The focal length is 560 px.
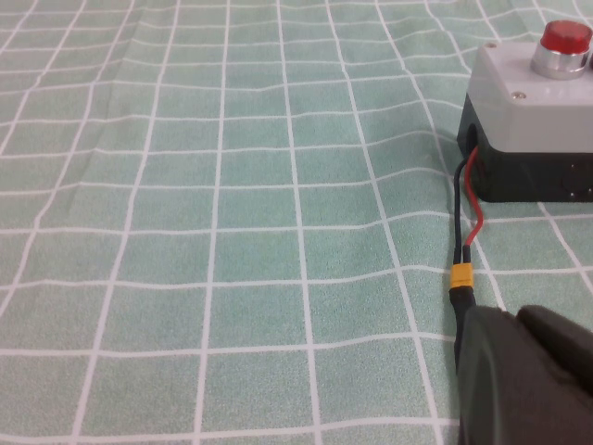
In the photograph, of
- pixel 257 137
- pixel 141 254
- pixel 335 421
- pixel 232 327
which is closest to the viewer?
pixel 335 421

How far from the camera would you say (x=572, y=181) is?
30.6 cm

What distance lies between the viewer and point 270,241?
0.317 metres

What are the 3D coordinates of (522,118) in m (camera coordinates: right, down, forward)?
(0.112, -0.055, 0.284)

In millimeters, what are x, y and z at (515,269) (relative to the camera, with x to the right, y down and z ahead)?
(109, 21, 286)

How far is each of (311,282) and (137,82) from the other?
266mm

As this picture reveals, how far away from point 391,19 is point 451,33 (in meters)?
0.062

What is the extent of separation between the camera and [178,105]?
0.436 meters

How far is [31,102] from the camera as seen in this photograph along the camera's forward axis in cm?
45.4

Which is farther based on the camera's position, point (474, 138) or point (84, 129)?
point (84, 129)

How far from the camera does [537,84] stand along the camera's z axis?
0.292 m

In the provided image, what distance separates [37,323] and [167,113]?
0.650 feet

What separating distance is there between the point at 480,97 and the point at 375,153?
74 millimetres

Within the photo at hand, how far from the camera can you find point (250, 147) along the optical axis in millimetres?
388

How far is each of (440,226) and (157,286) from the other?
0.156 metres

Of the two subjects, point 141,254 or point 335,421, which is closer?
point 335,421

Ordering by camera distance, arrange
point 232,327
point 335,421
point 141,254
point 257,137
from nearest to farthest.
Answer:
point 335,421 → point 232,327 → point 141,254 → point 257,137

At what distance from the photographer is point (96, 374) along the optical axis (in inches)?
10.23

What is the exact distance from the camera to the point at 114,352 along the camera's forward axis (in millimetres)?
268

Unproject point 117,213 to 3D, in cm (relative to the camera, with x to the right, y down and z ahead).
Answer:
(-11.0, -0.9, 34.4)

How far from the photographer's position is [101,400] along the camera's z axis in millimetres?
250

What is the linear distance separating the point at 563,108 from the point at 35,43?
46.9cm

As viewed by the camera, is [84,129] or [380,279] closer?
[380,279]
